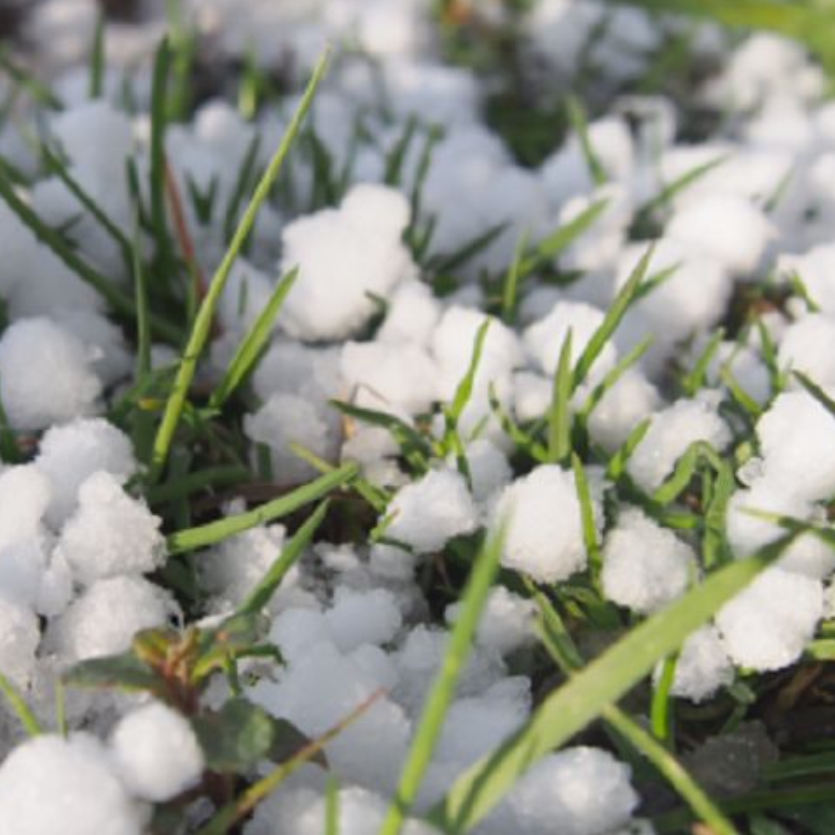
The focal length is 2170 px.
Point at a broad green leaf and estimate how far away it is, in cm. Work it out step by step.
Location: (596, 692)
Opposite edges: (437, 823), (786, 538)
Apparent span = √((786 − 437)² + (823 − 538)²) = 451 px
True span ≈ 3.3 cm
Depth = focal length × true span ÷ apparent span = 2170 × 3.3 ÷ 451 = 15.9 cm
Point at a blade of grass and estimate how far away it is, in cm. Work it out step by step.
Location: (224, 273)
Opposite edges: (152, 474), (329, 48)
Apparent span = √((329 − 152)² + (474 − 48)²) = 461 px
True span ≈ 4.0 cm
Depth = focal length × true span ÷ apparent span = 2170 × 4.0 ÷ 461 = 18.8 cm
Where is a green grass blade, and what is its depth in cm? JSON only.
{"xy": [718, 4], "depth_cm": 25.0}
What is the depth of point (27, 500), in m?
0.187
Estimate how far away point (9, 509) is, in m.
0.187
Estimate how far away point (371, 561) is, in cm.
19.2
